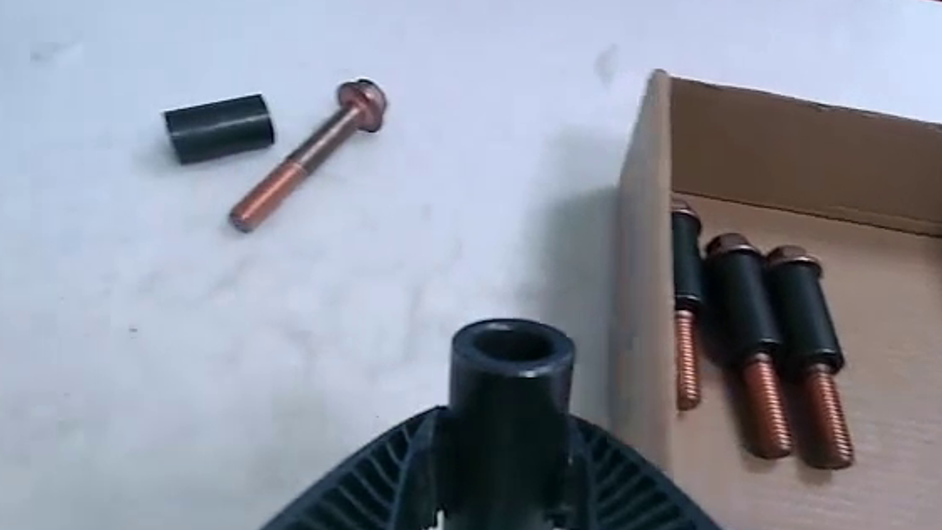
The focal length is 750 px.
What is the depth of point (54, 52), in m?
0.296
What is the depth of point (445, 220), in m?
0.270
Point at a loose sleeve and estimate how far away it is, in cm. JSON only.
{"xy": [220, 128], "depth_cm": 27.3}
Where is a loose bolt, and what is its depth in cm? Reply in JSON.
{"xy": [304, 155], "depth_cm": 27.0}
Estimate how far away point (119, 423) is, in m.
0.207
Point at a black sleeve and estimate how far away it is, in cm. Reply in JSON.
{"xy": [508, 441], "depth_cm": 12.0}
